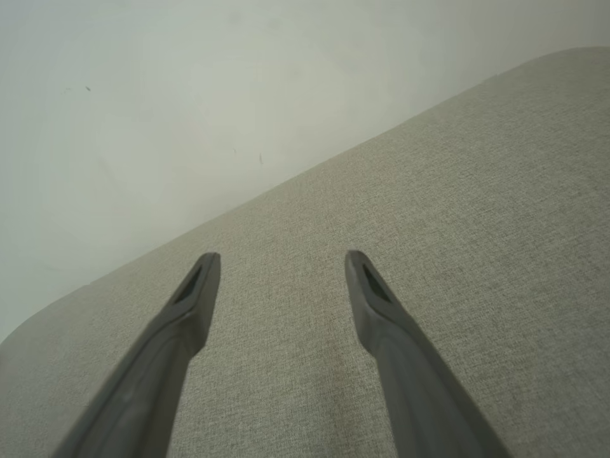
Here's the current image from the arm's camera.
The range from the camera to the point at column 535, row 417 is 13.1 centimetres.
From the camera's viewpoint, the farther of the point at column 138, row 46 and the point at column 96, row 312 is the point at column 138, row 46.
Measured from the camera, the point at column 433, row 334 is 17.2 centimetres away.
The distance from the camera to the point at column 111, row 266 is 67.7 centimetres.
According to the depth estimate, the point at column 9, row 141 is 51.2 centimetres from the camera.
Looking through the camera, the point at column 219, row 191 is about 59.2 centimetres away.
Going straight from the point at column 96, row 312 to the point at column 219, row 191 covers 29.6 centimetres.
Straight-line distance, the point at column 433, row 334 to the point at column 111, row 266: 71.2 centimetres.
